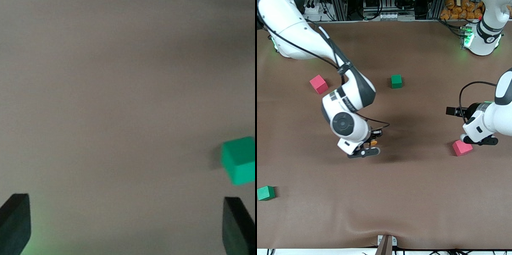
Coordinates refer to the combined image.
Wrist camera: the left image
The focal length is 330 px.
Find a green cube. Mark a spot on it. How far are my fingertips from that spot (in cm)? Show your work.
Where the fingertips would meet: pixel (126, 214), depth ≈ 16.4 cm
Green cube: pixel (244, 159), depth ≈ 50.1 cm
Ahead = object depth - fingertip depth = 50.1 - 16.4 = 33.7 cm
Right of the fingertips ≈ 15.8 cm
Down from the fingertips ≈ 4.4 cm
Total distance = sqrt(ahead^2 + right^2 + down^2) = sqrt(33.7^2 + 15.8^2 + 4.4^2) = 37.5 cm
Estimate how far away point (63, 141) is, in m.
0.445
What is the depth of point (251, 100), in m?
0.484
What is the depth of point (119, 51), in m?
0.384
